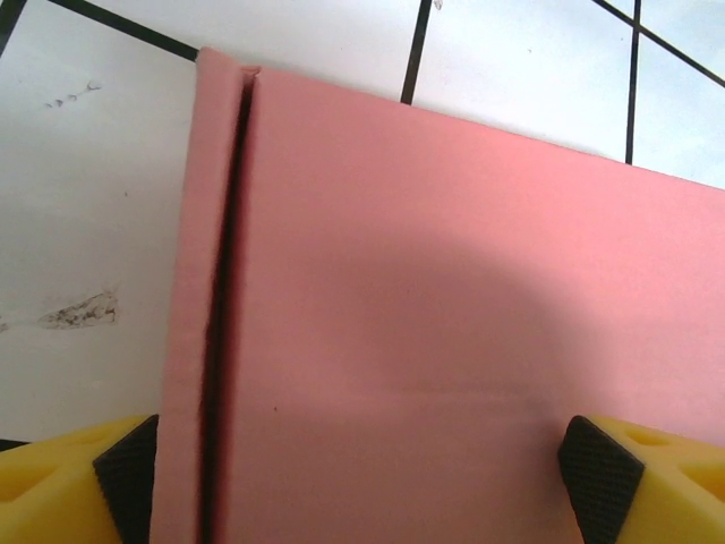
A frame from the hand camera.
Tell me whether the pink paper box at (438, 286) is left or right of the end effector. right
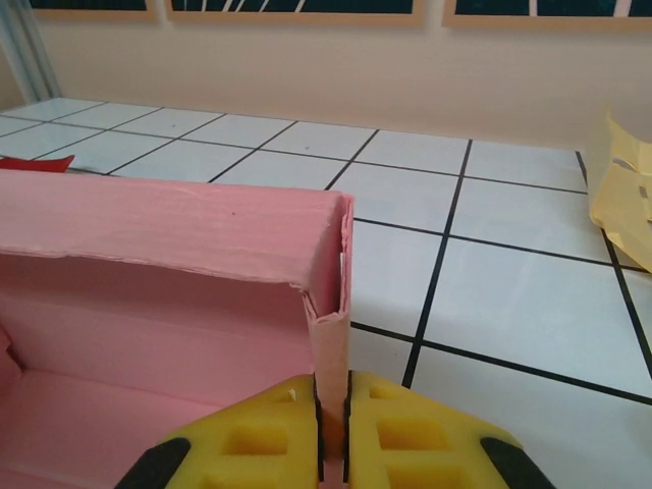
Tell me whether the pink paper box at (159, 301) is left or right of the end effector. left
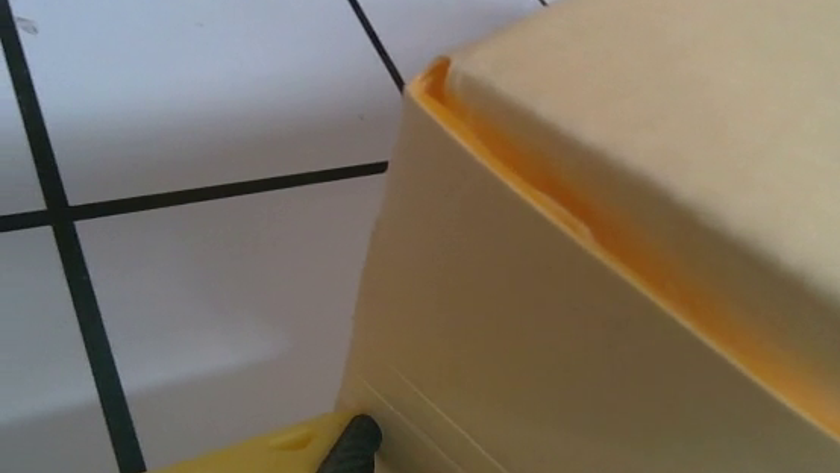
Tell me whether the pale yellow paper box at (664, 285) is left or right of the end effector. right
